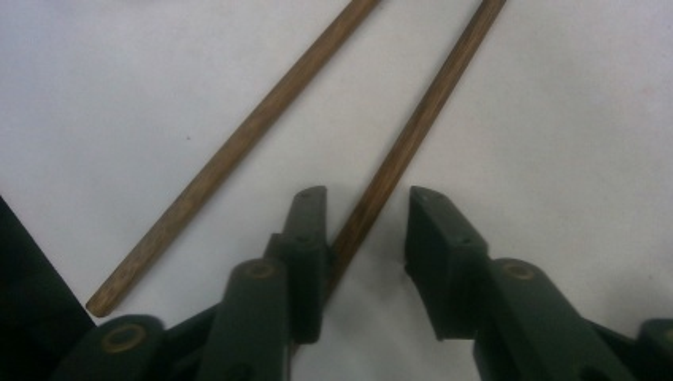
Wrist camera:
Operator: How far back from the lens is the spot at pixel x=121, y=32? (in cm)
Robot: 11.0 cm
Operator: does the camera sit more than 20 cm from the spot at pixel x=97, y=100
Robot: No
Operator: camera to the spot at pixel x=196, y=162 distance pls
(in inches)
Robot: 4.4 in
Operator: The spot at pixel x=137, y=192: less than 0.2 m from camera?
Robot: Yes
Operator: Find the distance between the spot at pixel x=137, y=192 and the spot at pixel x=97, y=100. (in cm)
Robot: 3.2 cm
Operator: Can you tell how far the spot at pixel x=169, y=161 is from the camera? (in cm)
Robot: 11.1 cm
